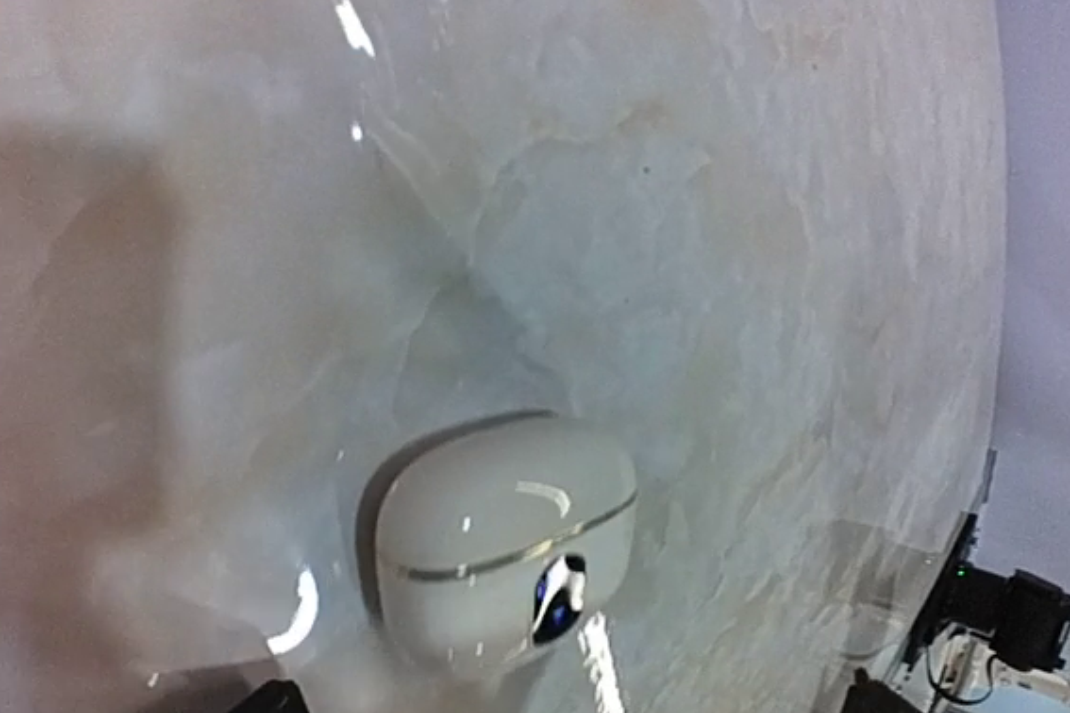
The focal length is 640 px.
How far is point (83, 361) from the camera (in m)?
0.07
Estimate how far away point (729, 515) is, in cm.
19.5
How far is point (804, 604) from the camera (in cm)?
26.7
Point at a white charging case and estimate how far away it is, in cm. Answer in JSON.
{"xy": [506, 527], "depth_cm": 9.7}
